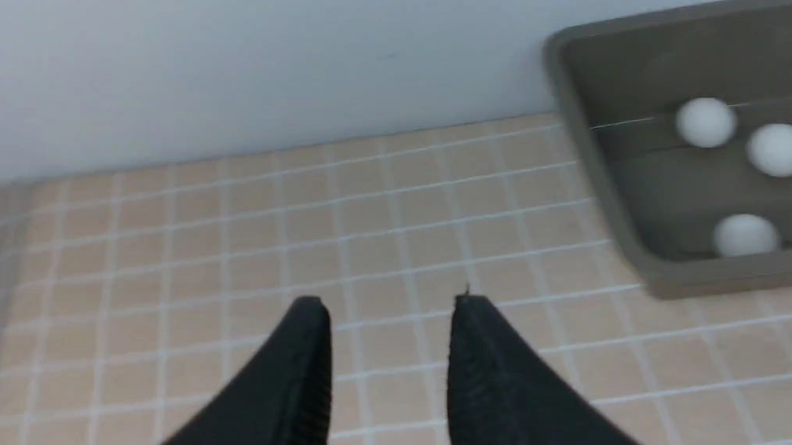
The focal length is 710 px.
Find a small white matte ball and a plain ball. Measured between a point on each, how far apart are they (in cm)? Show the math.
Small white matte ball: at (746, 235), depth ≈ 48.0 cm
Plain ball: at (705, 118), depth ≈ 54.8 cm
Gap across the image ≈ 8.5 cm
Depth gap = 54.8 - 48.0 = 6.8 cm
Distance = √(gap across the image² + depth gap²) = √(8.5² + 6.8²) = 10.9 cm
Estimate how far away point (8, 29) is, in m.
0.512
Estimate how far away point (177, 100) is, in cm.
58.7
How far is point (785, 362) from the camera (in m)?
0.460
